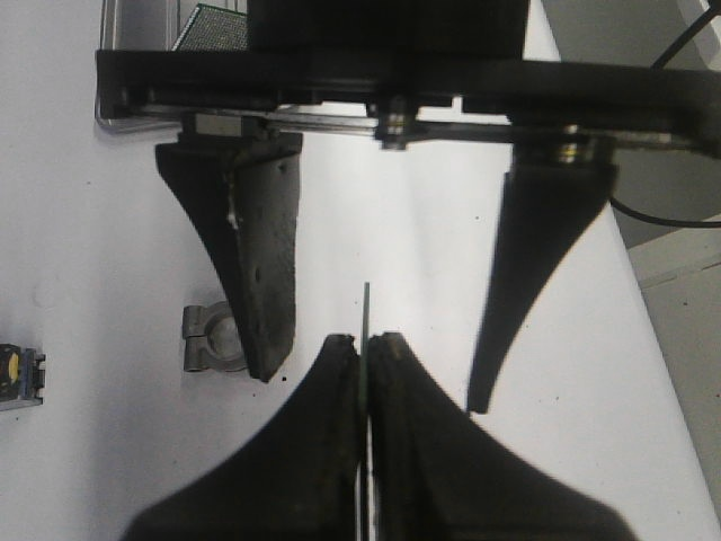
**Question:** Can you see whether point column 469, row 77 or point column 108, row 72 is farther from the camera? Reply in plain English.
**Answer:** Between point column 469, row 77 and point column 108, row 72, the object deeper in the scene is point column 108, row 72.

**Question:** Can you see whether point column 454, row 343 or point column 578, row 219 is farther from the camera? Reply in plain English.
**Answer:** Between point column 454, row 343 and point column 578, row 219, the object deeper in the scene is point column 454, row 343.

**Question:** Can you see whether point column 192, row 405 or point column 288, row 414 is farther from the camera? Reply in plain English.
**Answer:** Between point column 192, row 405 and point column 288, row 414, the object deeper in the scene is point column 192, row 405.

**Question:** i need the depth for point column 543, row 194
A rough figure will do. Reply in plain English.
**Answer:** Point column 543, row 194 appears at a camera distance of 12 cm.

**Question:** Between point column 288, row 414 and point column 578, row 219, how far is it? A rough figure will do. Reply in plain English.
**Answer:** The distance from point column 578, row 219 to point column 288, row 414 is 8 cm.

